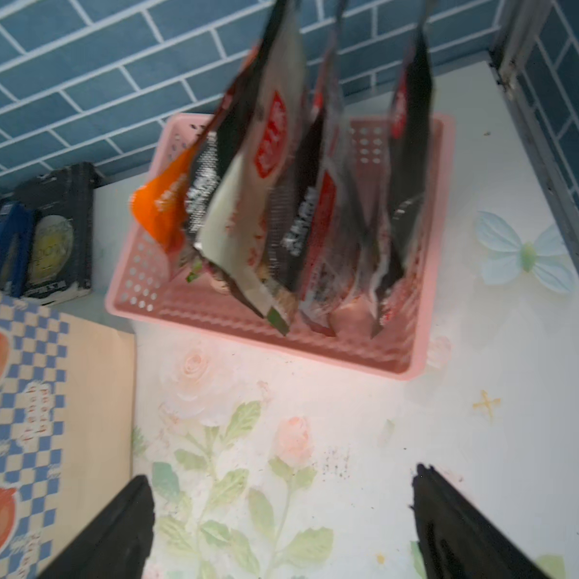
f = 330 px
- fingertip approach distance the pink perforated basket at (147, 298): 0.310 m
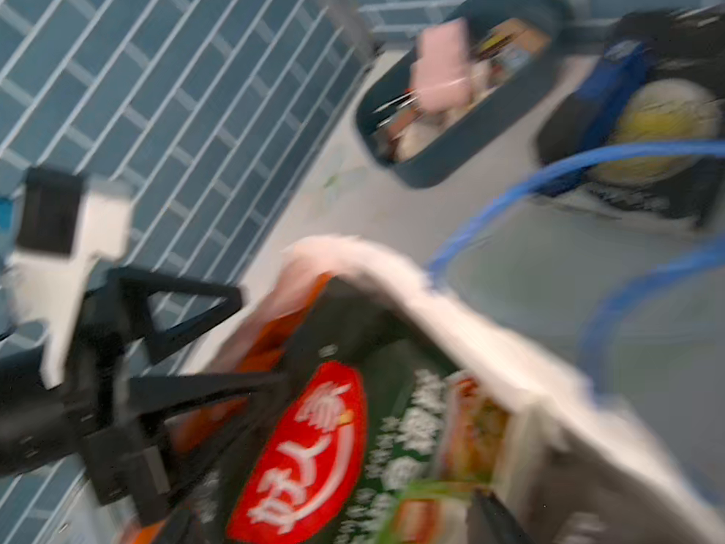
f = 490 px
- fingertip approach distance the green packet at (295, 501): 0.126 m
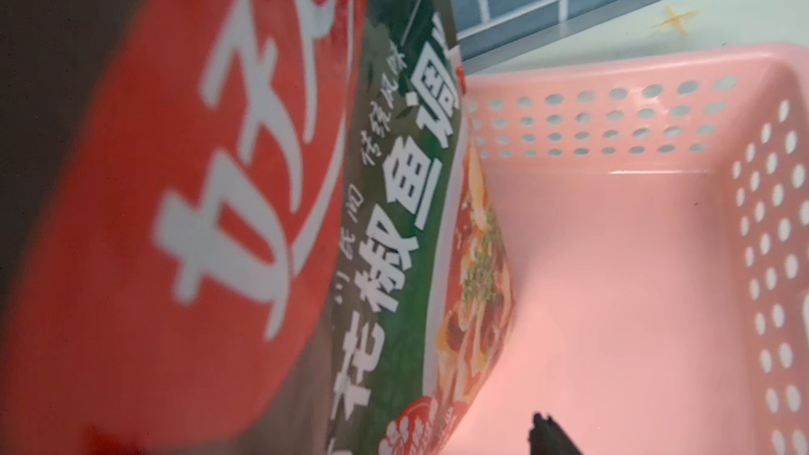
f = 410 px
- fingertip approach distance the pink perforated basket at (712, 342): 0.094 m
